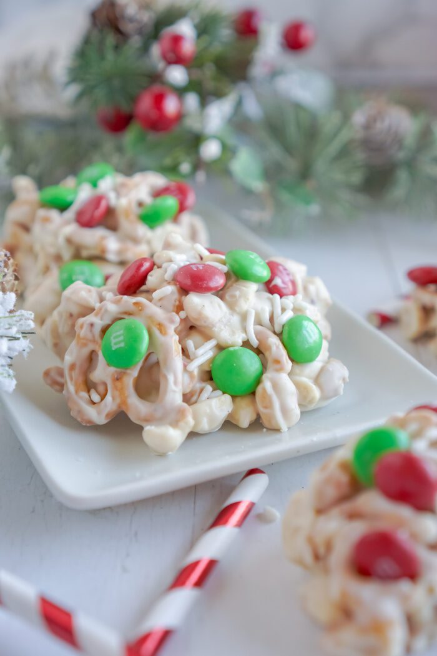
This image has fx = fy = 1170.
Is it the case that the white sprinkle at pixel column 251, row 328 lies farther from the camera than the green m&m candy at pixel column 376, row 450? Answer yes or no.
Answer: Yes.
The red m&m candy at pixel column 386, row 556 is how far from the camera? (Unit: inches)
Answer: Around 9.0 inches.
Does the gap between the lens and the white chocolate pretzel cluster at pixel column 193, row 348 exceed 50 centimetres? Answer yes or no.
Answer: No.
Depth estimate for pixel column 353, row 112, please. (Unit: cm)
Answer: Around 41.2 centimetres.
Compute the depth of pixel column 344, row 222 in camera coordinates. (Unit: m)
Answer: Around 0.432 metres.
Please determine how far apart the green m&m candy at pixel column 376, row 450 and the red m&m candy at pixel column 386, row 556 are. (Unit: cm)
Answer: Around 2.3 centimetres.
